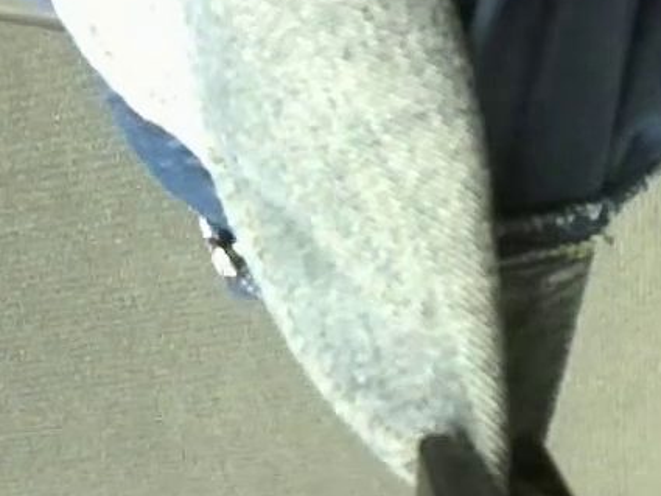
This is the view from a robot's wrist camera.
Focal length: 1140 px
What's the camera depth reading for the denim jacket at (x=338, y=114), in m?
Answer: 0.17 meters
I'm wondering how far the denim jacket at (x=338, y=114) is from the surface at (x=294, y=489). Measure in m.
Answer: 1.50 meters
How far into the scene is the surface at (x=111, y=129), counting from the camera, in m?
Answer: 1.28 meters
What's the z-distance of the surface at (x=38, y=478) from the camera, in m?
Answer: 1.60 meters
Looking at this photo, what's the depth of the surface at (x=568, y=414), in m?
Answer: 1.50 meters
Report the point-to-point distance between the surface at (x=568, y=414) and the surface at (x=38, y=478). Measure in m.
Answer: 0.75 meters
Say how much deeper the surface at (x=294, y=489) sits than the surface at (x=475, y=22). Measure in m.
Answer: 1.44 meters
Could you figure out which of the surface at (x=27, y=476) and the surface at (x=338, y=319) is farther away?
Answer: The surface at (x=27, y=476)
